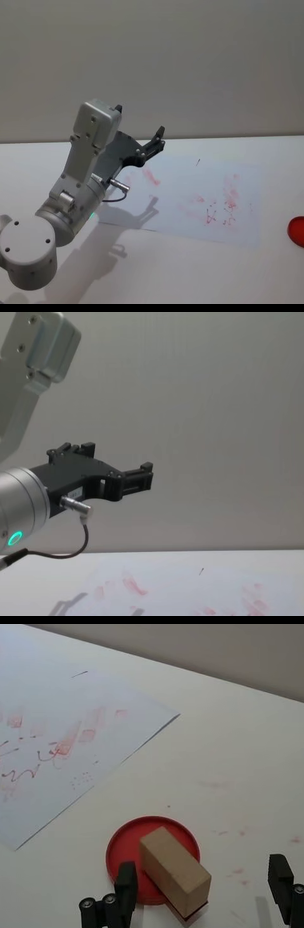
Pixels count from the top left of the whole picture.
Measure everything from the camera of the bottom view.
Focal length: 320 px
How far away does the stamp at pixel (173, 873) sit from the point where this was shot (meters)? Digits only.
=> 0.180
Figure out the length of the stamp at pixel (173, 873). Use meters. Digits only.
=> 0.057
